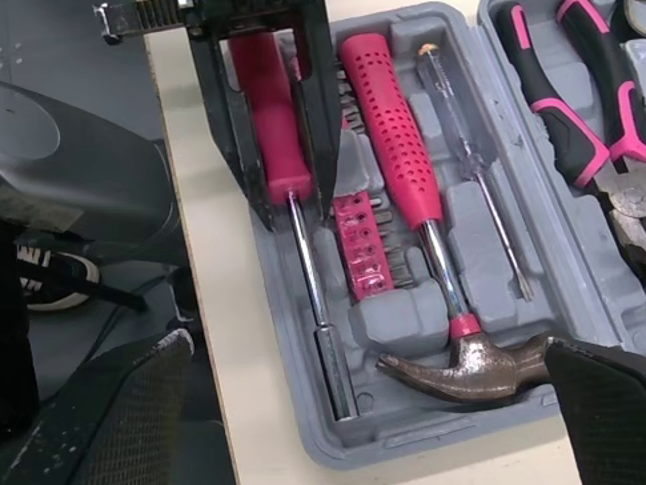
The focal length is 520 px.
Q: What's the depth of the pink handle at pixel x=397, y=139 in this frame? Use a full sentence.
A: The pink handle at pixel x=397, y=139 lies at roughly 22.8 centimetres from the camera.
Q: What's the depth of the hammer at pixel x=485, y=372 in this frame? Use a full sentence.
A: The hammer at pixel x=485, y=372 lies at roughly 19.9 centimetres from the camera.
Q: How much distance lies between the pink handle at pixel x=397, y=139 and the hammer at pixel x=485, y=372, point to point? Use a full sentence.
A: The hammer at pixel x=485, y=372 lies at a distance from the pink handle at pixel x=397, y=139 of about 10.8 centimetres.
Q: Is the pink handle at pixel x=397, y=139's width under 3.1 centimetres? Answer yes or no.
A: yes
